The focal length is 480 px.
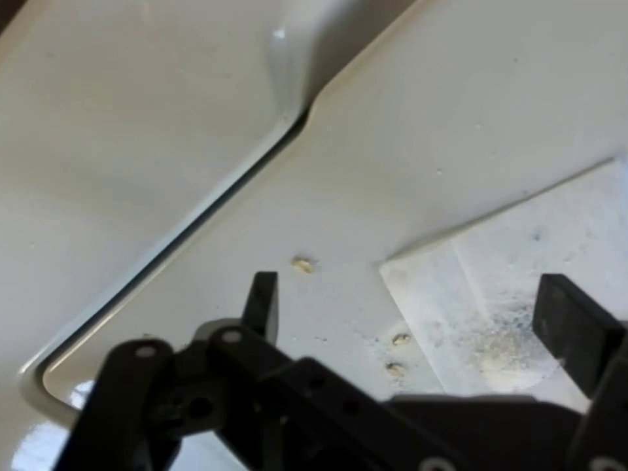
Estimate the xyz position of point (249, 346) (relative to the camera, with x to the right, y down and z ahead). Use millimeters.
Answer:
(-15, 26, 111)

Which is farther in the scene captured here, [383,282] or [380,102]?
[383,282]

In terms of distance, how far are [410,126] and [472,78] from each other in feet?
0.083

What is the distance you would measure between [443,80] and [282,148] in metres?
0.060

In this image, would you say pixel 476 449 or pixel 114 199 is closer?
pixel 476 449

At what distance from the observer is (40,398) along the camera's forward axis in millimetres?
224

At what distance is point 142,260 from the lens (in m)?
0.189

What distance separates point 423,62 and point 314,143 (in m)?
0.045

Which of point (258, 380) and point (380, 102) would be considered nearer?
point (258, 380)

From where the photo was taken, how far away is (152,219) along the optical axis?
0.180m

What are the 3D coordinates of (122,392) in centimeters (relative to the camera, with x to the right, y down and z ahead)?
(-3.8, 3.1, 9.5)

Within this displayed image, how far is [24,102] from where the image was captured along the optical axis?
0.513 ft

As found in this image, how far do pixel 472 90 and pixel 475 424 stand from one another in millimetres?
115

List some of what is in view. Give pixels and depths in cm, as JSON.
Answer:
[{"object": "washer lid", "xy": [350, 197], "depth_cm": 18.0}, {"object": "flat paper", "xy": [501, 275], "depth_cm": 19.9}]

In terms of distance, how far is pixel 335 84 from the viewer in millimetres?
162

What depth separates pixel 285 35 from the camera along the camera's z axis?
15.5 cm

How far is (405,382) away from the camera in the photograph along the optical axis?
0.226 metres

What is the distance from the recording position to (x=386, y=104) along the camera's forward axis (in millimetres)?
165
